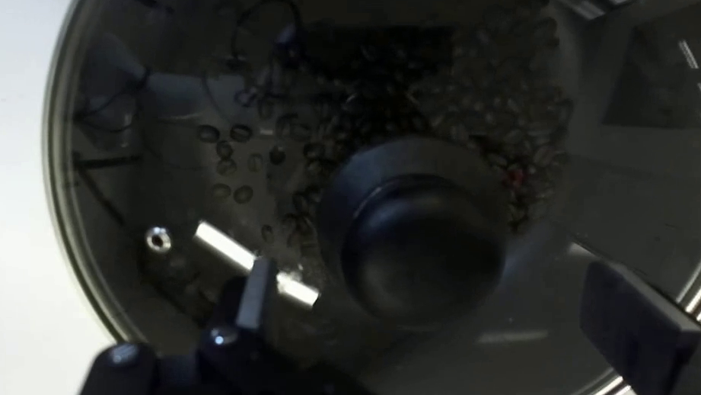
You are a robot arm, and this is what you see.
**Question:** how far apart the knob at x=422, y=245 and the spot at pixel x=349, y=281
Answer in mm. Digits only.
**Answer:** 25

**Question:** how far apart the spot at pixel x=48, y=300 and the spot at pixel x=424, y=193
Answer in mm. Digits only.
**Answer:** 284

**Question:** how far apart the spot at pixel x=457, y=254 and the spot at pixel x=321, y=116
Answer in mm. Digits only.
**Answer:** 159

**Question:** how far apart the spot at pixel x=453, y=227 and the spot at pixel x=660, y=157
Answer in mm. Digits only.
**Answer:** 133

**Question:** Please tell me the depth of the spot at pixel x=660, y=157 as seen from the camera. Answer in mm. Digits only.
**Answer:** 241

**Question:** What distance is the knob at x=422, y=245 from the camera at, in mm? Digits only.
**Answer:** 158

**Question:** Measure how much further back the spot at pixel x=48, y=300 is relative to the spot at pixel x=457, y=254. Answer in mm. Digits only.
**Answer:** 179

